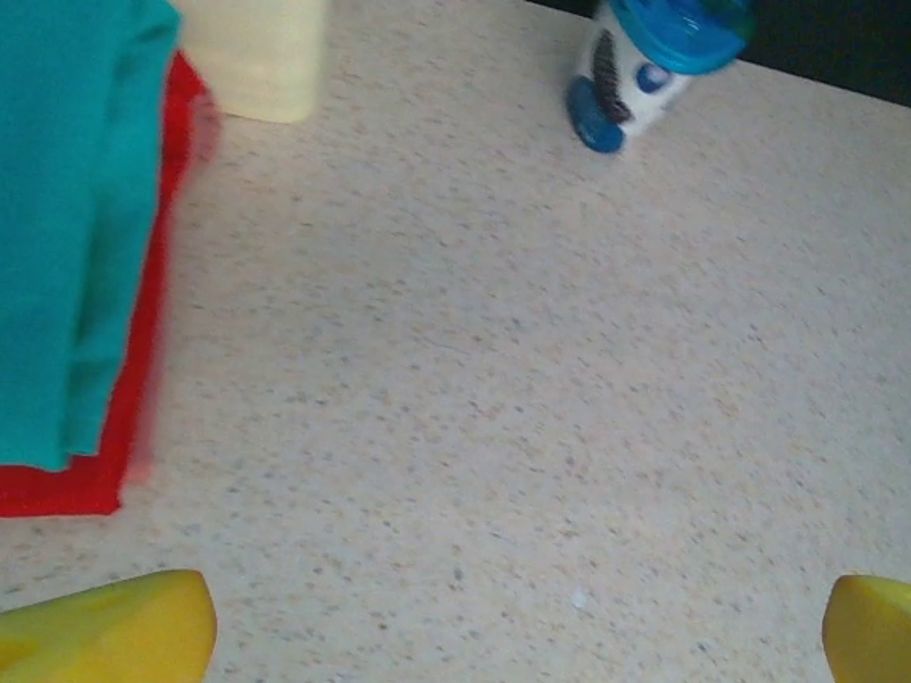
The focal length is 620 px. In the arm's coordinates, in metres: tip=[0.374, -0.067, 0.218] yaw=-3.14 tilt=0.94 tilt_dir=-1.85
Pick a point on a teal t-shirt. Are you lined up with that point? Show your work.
Teal t-shirt: at (72, 208)
Going straight down, the gripper lands at: (355, 633)
Error right in the picture ~ -0.121 m
Error up in the picture ~ 0.130 m
Picture right, in the arm's axes = (cos(yaw), sin(yaw)) = (cos(-3.14), sin(-3.14)) = (-1.000, -0.002)
Picture up, in the arm's axes = (-sin(yaw), cos(yaw)) = (0.002, -1.000)
Move = error right * picture right + error up * picture up = -0.121 * (-1.000, -0.002) + 0.130 * (0.002, -1.000) = (0.121, -0.130) m
Target = tip + move = (0.374, -0.067) + (0.121, -0.130) = (0.495, -0.197) m
Distance to move = sqrt(0.121**2 + (-0.130)**2) = 0.178 m
Lined up (within 0.02 m)? 0.178 >= 0.02, so no
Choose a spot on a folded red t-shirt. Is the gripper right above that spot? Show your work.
Folded red t-shirt: at (145, 315)
Going straight down, the gripper lands at: (355, 633)
Error right in the picture ~ -0.104 m
Error up in the picture ~ 0.119 m
Picture right, in the arm's axes = (cos(yaw), sin(yaw)) = (cos(-3.14), sin(-3.14)) = (-1.000, -0.002)
Picture up, in the arm's axes = (-sin(yaw), cos(yaw)) = (0.002, -1.000)
Move = error right * picture right + error up * picture up = -0.104 * (-1.000, -0.002) + 0.119 * (0.002, -1.000) = (0.104, -0.119) m
Target = tip + move = (0.374, -0.067) + (0.104, -0.119) = (0.478, -0.186) m
Distance to move = sqrt(0.104**2 + (-0.119)**2) = 0.158 m
Lined up (within 0.02 m)? 0.158 >= 0.02, so no
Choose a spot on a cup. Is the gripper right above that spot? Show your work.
Cup: at (649, 56)
Going straight down, the gripper lands at: (355, 633)
Error right in the picture ~ 0.113 m
Error up in the picture ~ 0.291 m
Picture right, in the arm's axes = (cos(yaw), sin(yaw)) = (cos(-3.14), sin(-3.14)) = (-1.000, -0.002)
Picture up, in the arm's axes = (-sin(yaw), cos(yaw)) = (0.002, -1.000)
Move = error right * picture right + error up * picture up = 0.113 * (-1.000, -0.002) + 0.291 * (0.002, -1.000) = (-0.112, -0.291) m
Target = tip + move = (0.374, -0.067) + (-0.112, -0.291) = (0.262, -0.358) m
Distance to move = sqrt((-0.112)**2 + (-0.291)**2) = 0.312 m
Lined up (within 0.02 m)? 0.312 >= 0.02, so no
